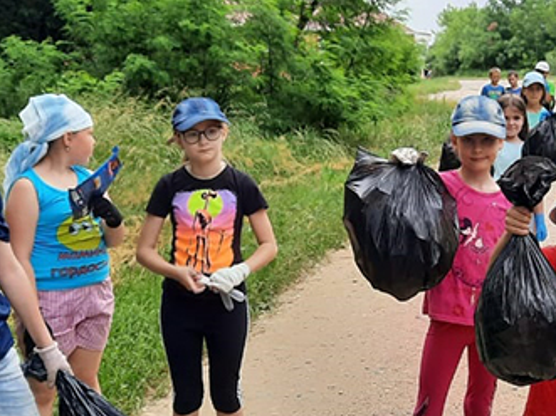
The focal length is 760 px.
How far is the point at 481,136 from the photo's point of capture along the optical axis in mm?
2927

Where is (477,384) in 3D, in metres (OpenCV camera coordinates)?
(0.81, 0.71, 3.00)

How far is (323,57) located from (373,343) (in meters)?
9.04

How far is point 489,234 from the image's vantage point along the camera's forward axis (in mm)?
3001

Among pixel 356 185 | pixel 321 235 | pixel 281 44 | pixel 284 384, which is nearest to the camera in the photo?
pixel 356 185

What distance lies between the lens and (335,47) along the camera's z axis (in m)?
14.3

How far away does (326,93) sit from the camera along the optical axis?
13.8 m

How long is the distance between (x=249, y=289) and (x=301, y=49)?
8195mm

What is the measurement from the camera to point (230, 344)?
323 centimetres

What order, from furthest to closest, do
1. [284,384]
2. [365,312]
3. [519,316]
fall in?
[365,312] → [284,384] → [519,316]

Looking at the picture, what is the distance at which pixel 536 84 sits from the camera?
6.78 meters

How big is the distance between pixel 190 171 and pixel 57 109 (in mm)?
585

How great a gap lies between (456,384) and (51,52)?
1059 centimetres

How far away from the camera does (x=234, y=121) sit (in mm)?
12631

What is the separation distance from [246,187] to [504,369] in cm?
147

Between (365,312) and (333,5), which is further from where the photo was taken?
(333,5)

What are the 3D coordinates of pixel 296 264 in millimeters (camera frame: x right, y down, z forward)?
(195, 546, 7408)

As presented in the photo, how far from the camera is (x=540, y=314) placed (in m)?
2.11

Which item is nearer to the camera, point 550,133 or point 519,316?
point 519,316

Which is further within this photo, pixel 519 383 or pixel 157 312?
pixel 157 312

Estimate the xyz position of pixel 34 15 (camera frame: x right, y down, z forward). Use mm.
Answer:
(-5080, -4066, 16543)

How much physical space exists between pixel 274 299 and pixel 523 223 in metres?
4.50

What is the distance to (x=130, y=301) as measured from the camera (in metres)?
5.87
